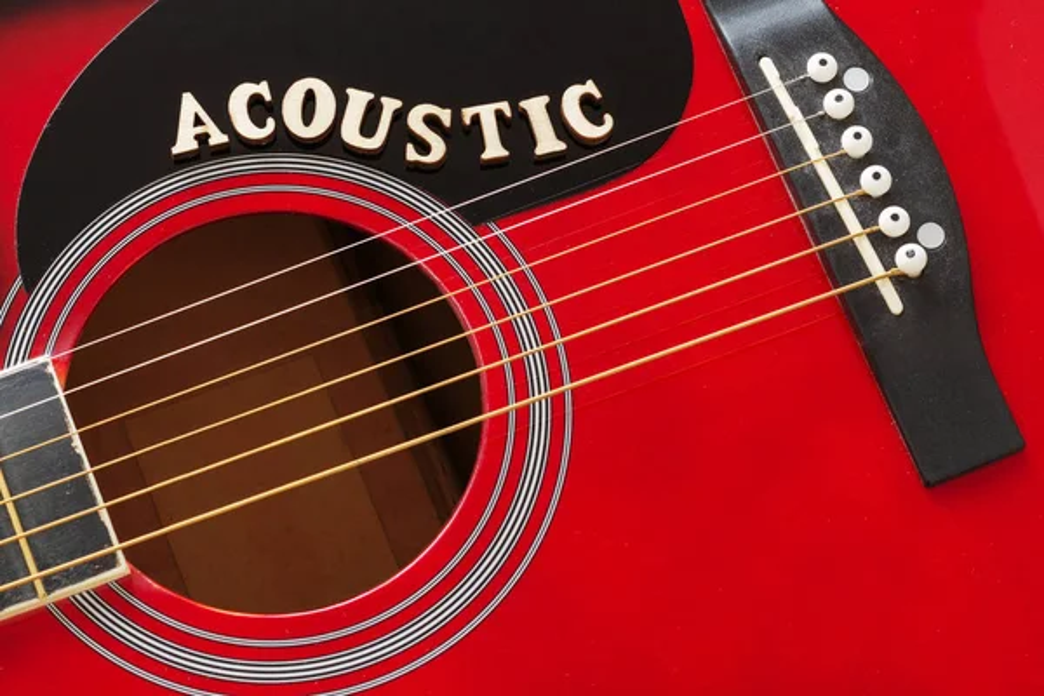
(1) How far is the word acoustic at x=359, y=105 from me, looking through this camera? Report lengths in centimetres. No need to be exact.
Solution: 47 cm
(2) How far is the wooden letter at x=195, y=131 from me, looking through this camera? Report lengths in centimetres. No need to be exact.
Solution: 47 cm
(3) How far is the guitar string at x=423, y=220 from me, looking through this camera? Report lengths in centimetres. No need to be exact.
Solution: 47 cm
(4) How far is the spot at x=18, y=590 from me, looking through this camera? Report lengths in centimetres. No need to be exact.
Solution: 43 cm
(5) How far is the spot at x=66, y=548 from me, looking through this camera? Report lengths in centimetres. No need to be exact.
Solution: 44 cm
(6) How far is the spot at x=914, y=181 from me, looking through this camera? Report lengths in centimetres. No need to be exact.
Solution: 47 cm
